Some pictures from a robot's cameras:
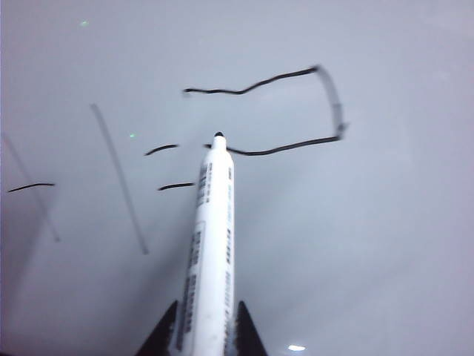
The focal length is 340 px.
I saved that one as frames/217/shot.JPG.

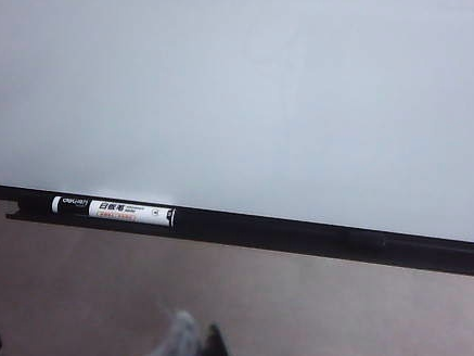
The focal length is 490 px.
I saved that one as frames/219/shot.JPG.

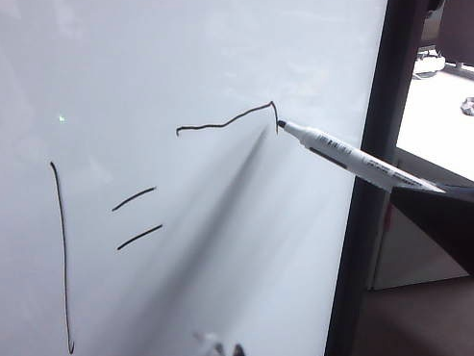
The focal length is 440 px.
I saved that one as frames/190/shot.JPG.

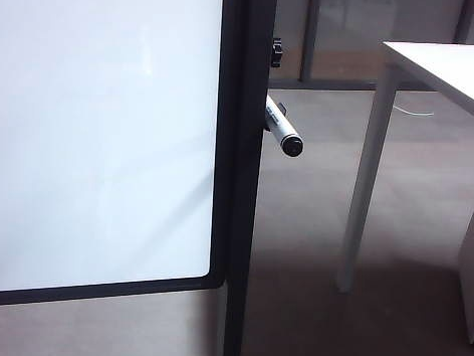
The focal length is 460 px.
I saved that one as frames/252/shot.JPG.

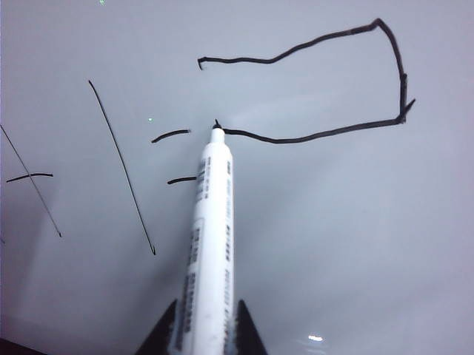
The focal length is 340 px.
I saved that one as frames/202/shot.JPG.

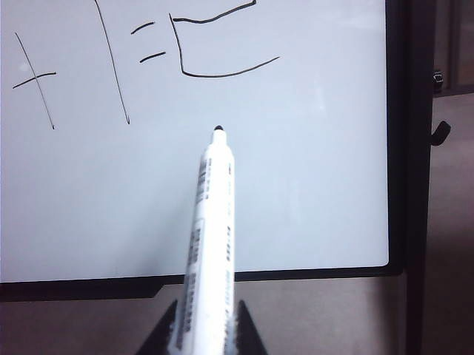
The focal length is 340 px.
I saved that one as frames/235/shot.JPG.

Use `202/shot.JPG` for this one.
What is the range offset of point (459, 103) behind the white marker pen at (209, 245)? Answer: Approximately 0.020 m.
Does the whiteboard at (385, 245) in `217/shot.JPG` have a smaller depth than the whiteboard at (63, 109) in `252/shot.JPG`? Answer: Yep.
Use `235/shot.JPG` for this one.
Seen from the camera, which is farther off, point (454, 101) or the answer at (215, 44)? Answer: Point (454, 101).
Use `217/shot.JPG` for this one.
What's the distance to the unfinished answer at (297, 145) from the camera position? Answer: Approximately 0.188 m.
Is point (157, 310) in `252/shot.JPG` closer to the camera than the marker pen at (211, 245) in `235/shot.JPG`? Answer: Nope.
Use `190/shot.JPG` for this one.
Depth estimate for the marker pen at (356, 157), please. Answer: Approximately 0.271 m.
